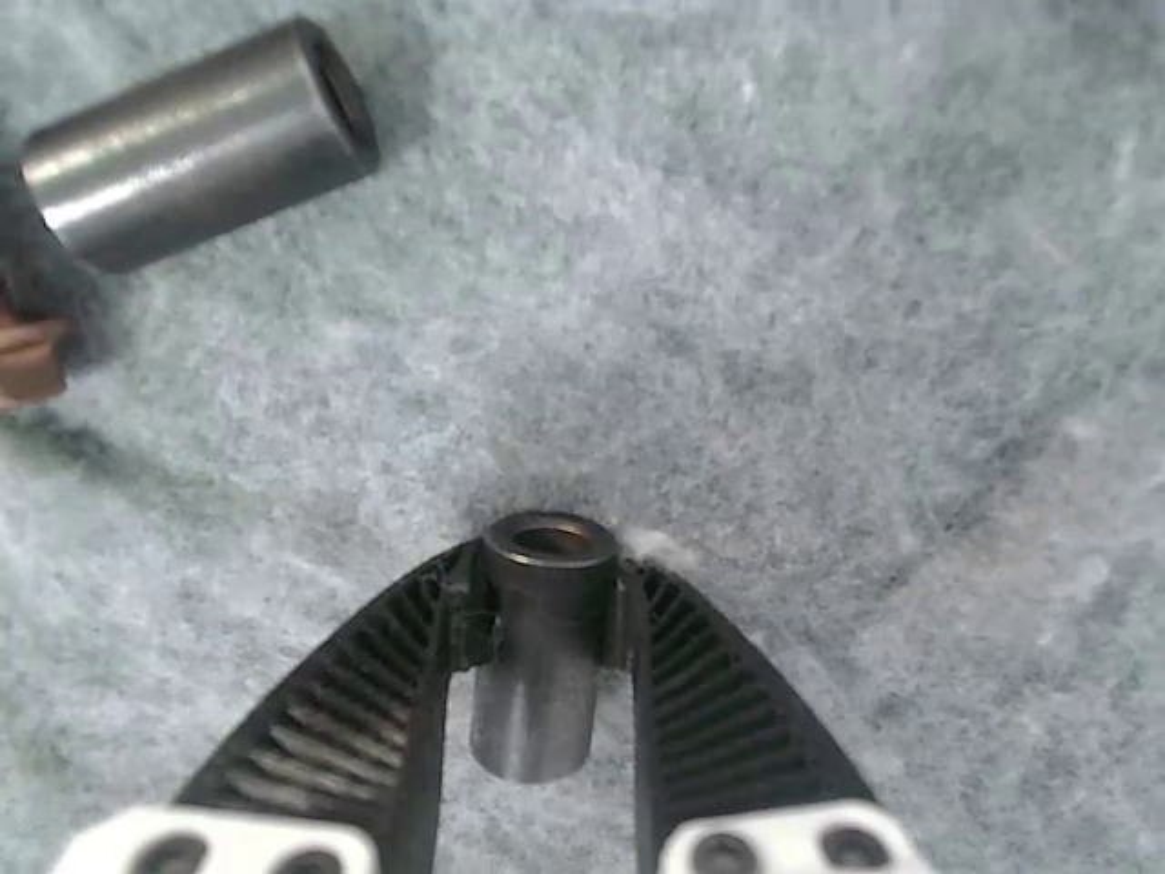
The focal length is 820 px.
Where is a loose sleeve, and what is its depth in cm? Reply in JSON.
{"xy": [190, 146], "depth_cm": 9.0}
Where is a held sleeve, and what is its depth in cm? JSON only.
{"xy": [539, 674], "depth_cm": 11.2}
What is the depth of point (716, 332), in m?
0.115
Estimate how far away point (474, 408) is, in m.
0.118
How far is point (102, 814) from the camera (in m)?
0.138
